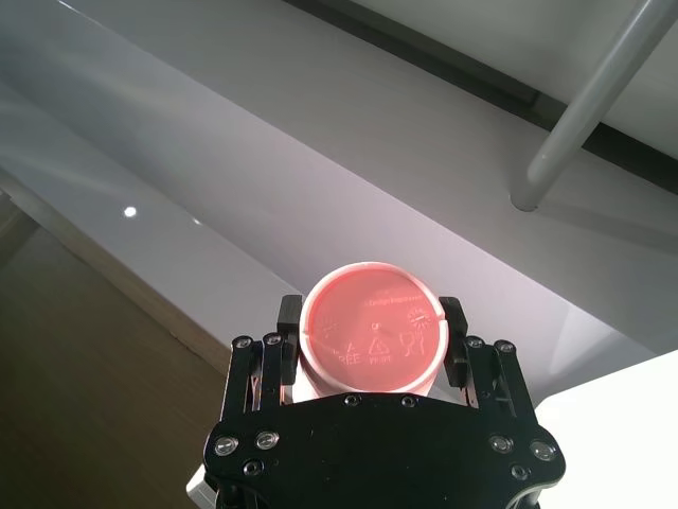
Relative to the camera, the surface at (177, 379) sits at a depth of 104.3 cm.
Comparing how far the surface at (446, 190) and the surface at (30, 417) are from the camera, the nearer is the surface at (446, 190).
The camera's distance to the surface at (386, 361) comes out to 14.6 cm.
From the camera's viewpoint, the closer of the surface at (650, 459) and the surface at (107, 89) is the surface at (650, 459).
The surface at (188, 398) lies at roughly 102.3 cm from the camera.
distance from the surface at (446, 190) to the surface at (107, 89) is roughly 88.4 cm
